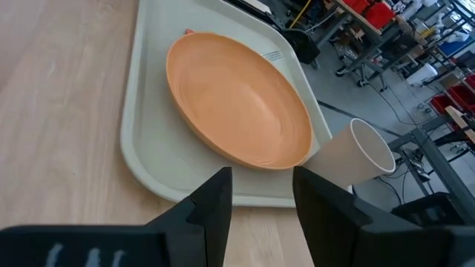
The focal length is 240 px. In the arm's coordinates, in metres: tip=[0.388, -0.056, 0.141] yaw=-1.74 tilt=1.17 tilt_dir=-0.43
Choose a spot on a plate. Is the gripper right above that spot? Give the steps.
Plate: pixel (237, 104)
Where the gripper would land: (163, 252)
Gap right in the picture ≈ 0.064 m
Gap up in the picture ≈ 0.213 m
Picture right, in the arm's axes = (cos(yaw), sin(yaw)) = (cos(-1.74), sin(-1.74)) = (-0.168, -0.986)
Picture up, in the arm's axes = (-sin(yaw), cos(yaw)) = (0.986, -0.168)
Move = gap right × picture right + gap up × picture up = 0.064 × (-0.168, -0.986) + 0.213 × (0.986, -0.168) = (0.199, -0.099) m
New position = tip + move = (0.388, -0.056) + (0.199, -0.099) = (0.587, -0.155) m
Distance to move = √(0.199² + (-0.099)²) = 0.222 m
Lined up (within 0.02 m)? 0.222 ≥ 0.02, so no
